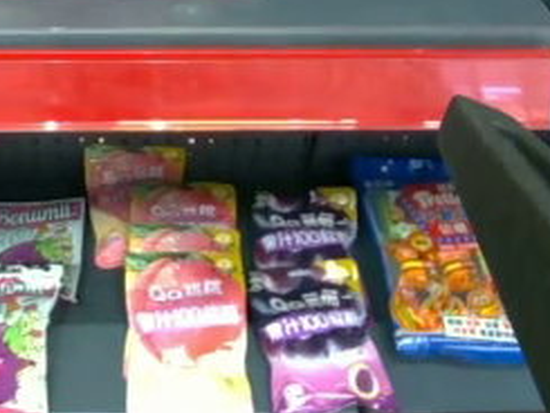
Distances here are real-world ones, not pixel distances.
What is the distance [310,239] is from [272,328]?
114mm

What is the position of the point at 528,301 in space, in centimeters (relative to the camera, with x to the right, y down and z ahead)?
(3.4, 1.3, 11.4)

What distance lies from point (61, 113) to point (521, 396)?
1.826 feet

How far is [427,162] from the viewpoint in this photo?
85.2 cm

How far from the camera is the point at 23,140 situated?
760 mm

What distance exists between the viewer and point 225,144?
81.5cm

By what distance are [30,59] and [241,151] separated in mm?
503

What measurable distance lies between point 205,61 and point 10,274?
422mm

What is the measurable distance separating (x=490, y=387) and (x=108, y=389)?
347mm

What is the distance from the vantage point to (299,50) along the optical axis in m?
0.363

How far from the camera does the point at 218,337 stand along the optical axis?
696 millimetres

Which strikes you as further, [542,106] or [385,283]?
[385,283]

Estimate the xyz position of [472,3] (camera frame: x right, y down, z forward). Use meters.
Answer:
(0.099, -0.105, 0.405)

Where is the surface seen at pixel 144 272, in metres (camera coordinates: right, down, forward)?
(-0.125, 0.064, 0.704)

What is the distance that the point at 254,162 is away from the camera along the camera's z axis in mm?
832

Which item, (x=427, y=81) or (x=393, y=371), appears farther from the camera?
(x=393, y=371)

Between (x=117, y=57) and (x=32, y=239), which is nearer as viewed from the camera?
(x=117, y=57)

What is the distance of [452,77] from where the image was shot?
384 mm

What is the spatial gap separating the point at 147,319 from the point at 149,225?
0.369ft

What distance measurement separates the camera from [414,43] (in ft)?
1.240

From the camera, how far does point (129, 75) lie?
0.340 meters
